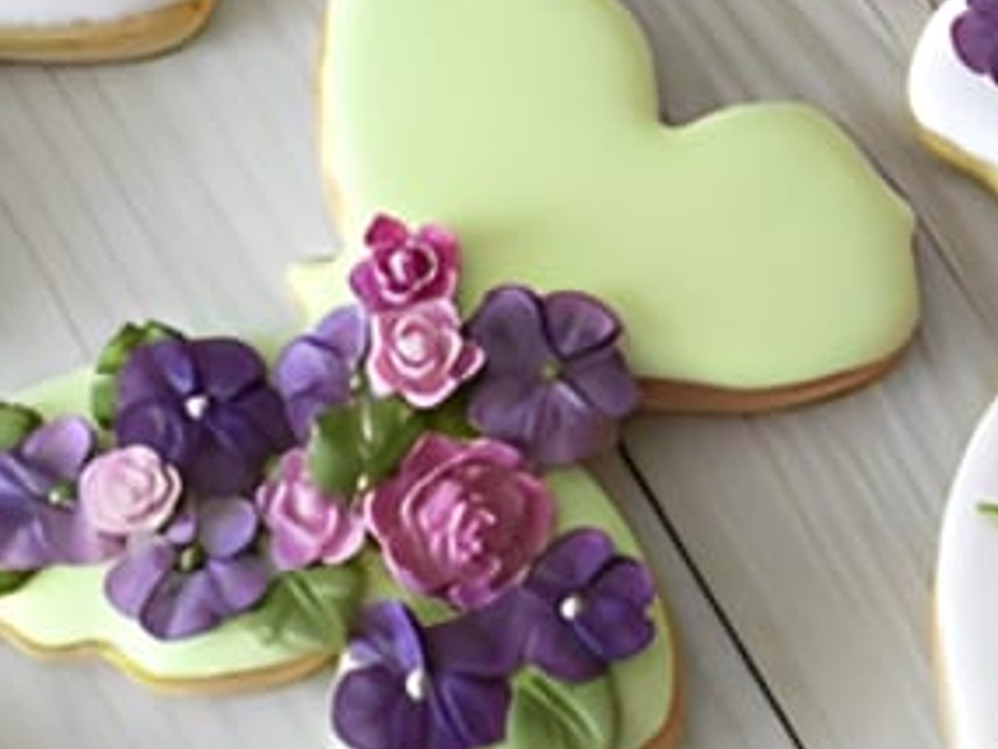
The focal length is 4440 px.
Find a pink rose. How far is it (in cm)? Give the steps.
Position in the image: (460, 519)
Endpoints: (372, 530), (551, 509)
Size in the image = sqrt((551 - 372)**2 + (530 - 509)**2) = 180 px
True size ~ 1.4 cm
Depth = focal length * true size / size in the image = 4440 * 1.4 / 180 = 34.5 cm
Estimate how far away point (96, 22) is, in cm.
38.6
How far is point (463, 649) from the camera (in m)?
0.355
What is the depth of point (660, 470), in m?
0.375
